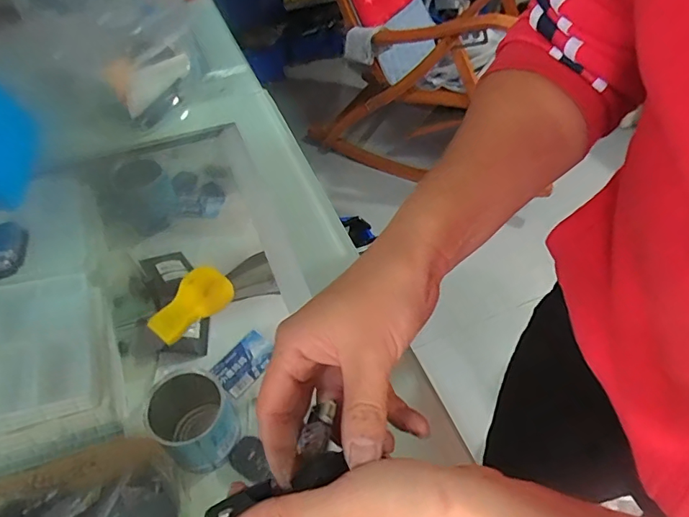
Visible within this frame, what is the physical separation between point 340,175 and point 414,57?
0.460 metres

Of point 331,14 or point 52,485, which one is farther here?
point 331,14

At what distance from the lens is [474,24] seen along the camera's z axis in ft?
4.089

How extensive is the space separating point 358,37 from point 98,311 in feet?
3.605

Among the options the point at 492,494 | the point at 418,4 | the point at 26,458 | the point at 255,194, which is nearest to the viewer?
the point at 492,494

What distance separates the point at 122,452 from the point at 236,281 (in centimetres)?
27.7

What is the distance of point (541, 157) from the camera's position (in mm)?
277

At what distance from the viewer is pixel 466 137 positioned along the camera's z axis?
272 millimetres

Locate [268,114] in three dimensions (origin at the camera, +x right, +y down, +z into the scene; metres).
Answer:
(-0.087, -0.167, 0.544)

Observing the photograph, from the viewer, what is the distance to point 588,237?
0.279 meters

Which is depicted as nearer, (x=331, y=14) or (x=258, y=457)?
(x=258, y=457)

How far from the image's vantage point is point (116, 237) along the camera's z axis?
74.8 cm

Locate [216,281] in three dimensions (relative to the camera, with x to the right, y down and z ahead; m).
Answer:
(-0.089, 0.016, 0.327)

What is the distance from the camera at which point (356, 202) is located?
163.9cm

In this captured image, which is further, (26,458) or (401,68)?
(401,68)

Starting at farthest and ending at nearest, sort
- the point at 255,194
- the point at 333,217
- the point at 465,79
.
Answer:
the point at 465,79 → the point at 255,194 → the point at 333,217

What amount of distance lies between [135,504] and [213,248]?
0.364 m

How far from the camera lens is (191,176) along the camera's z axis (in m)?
0.826

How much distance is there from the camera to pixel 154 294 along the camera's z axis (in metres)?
0.695

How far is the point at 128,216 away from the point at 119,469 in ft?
1.271

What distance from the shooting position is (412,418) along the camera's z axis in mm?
232

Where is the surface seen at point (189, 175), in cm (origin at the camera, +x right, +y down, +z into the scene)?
(-27.1, -14.6, 82.5)

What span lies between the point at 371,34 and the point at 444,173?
1.238 metres
